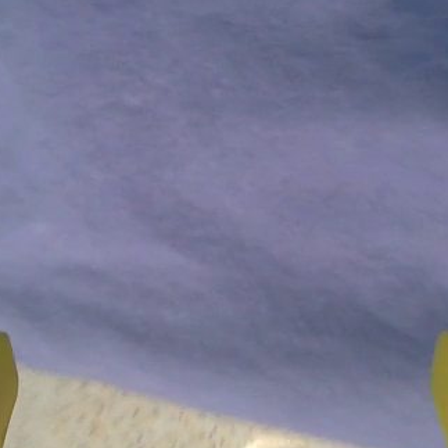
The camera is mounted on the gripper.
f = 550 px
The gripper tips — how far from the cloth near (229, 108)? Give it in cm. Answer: 8.5
